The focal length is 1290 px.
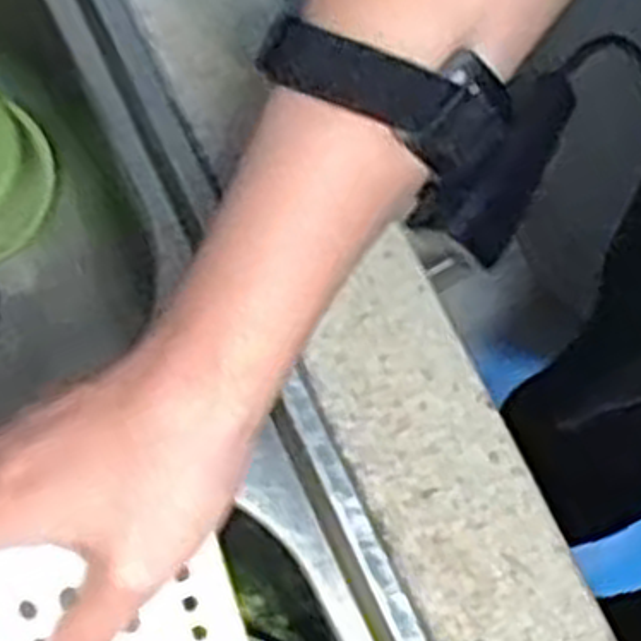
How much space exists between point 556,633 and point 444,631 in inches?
2.00

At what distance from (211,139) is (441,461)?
0.653ft

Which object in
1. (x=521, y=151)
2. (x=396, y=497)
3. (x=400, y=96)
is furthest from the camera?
(x=396, y=497)

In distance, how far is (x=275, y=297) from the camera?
39.8cm

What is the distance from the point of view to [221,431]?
40.3 cm

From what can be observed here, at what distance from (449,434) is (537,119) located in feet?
0.674

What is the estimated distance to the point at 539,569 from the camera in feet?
1.950

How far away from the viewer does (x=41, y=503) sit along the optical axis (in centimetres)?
41.4

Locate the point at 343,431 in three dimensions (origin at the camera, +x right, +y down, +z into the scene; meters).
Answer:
(0.011, 0.052, 0.605)

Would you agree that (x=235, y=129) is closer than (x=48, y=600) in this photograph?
No

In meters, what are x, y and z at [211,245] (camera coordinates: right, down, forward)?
(-0.035, -0.024, 0.409)

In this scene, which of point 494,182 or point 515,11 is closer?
point 515,11

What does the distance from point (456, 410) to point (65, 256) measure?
1.088 feet

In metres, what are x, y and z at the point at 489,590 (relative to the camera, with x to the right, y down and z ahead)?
(0.077, 0.123, 0.589)

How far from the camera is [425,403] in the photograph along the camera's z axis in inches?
24.10

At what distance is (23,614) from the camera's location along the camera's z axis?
17.66 inches

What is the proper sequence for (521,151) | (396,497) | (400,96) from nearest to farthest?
(400,96) < (521,151) < (396,497)

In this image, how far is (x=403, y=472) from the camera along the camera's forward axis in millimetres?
601

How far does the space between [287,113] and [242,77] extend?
0.267 metres

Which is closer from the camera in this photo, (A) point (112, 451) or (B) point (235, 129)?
(A) point (112, 451)

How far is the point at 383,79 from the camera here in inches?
15.36

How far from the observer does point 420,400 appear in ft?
2.009

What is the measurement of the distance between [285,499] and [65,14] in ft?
1.016
